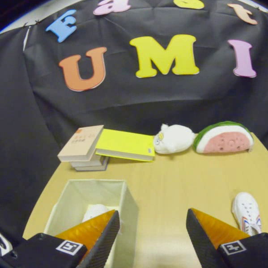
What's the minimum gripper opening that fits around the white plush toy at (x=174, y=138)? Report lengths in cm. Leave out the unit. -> 18.0
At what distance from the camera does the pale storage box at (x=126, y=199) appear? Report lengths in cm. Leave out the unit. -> 33.0
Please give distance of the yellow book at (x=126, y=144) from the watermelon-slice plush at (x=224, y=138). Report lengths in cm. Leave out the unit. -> 43.3
